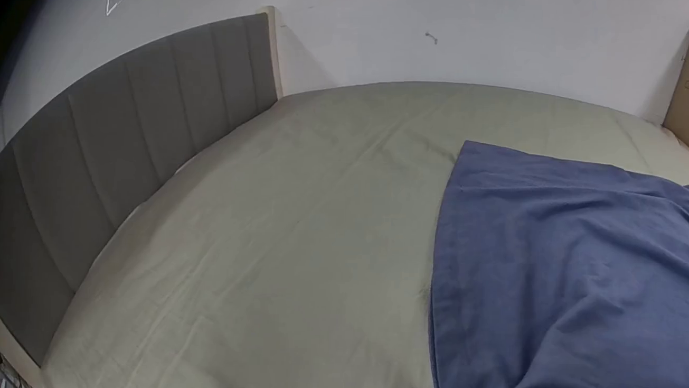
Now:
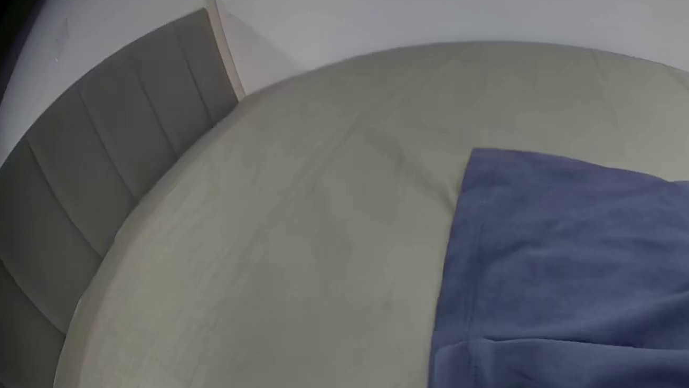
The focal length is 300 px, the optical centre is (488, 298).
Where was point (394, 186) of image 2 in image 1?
[427, 153]
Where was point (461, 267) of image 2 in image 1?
[460, 176]
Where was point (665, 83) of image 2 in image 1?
[600, 121]
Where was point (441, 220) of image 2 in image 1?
[451, 166]
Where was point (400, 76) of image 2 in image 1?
[419, 103]
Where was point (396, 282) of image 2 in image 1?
[432, 180]
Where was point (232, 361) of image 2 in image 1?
[347, 199]
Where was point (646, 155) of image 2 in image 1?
[558, 154]
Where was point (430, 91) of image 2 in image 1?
[440, 114]
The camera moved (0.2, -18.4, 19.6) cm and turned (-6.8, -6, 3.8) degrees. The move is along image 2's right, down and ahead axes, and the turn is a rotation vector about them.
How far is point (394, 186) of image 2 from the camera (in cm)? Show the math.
In image 1: (427, 153)
Lens distortion: too large to triangulate
Estimated depth ≈ 20.5 cm
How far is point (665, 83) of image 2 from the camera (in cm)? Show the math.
In image 1: (600, 121)
Lens distortion: too large to triangulate
Estimated depth ≈ 42.5 cm
